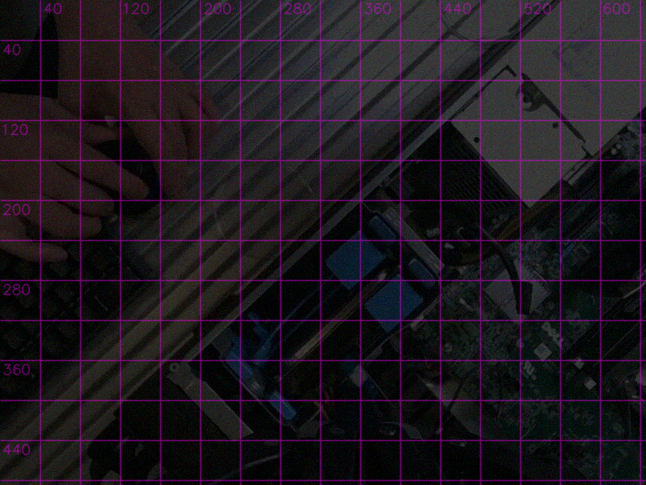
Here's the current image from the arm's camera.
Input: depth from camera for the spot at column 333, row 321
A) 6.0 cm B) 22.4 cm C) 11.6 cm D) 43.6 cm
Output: B
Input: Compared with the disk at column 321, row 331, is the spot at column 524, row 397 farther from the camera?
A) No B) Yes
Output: B
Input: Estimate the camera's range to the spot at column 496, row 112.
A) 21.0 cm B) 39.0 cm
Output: A
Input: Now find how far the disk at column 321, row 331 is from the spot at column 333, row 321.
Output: 0.9 cm.
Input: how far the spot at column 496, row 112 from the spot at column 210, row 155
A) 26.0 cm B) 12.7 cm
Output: A
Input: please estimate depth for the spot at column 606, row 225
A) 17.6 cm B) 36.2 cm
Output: B
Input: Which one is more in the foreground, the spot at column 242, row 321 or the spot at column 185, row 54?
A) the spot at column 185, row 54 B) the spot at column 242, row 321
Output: B
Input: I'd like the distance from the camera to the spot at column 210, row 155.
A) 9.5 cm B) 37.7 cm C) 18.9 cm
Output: B
